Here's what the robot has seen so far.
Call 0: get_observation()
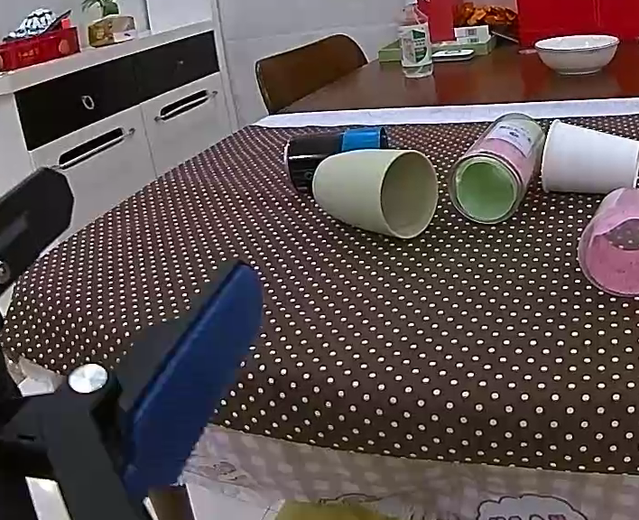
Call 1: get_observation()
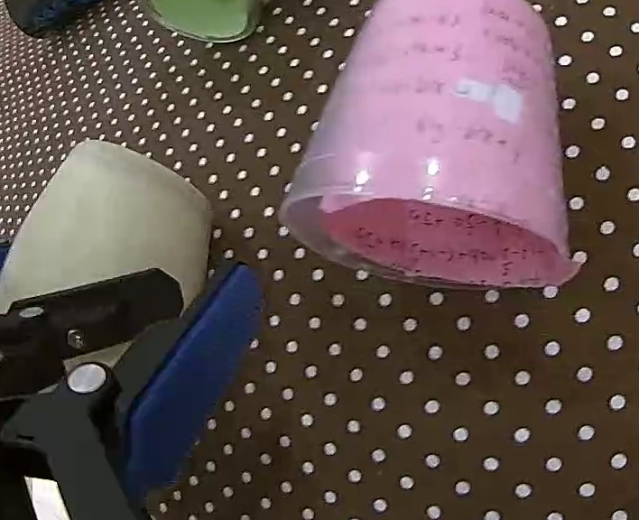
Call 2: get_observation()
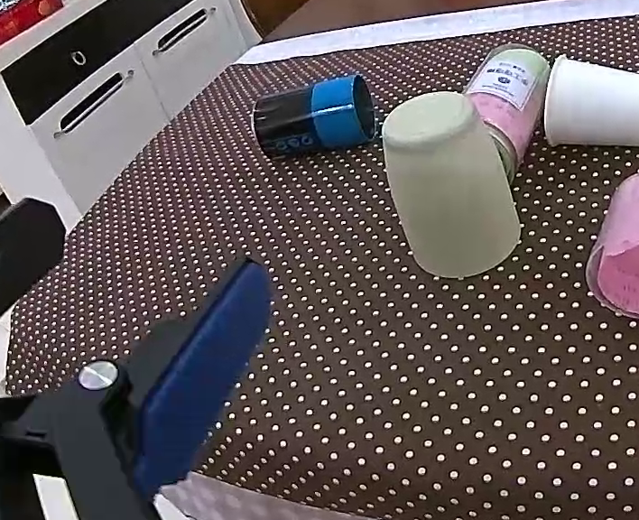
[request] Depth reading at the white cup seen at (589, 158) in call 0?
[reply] 45.8 cm
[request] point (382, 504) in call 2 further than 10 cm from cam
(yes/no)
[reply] Yes
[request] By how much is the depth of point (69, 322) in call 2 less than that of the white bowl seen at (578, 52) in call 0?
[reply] 38.0 cm
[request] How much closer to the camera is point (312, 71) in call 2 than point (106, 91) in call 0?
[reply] 77.9 cm
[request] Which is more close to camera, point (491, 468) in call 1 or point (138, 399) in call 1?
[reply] Point (138, 399) in call 1
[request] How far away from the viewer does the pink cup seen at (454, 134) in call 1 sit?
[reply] 11.0 cm
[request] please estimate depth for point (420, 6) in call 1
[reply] 12.7 cm
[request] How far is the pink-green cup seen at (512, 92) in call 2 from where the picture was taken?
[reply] 38.9 cm
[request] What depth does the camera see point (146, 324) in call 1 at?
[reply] 16.3 cm
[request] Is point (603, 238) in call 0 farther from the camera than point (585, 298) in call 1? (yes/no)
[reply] Yes
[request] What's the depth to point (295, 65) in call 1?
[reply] 22.7 cm
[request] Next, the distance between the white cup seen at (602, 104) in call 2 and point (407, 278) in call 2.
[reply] 19.0 cm
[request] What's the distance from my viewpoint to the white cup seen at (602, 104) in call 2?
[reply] 35.3 cm
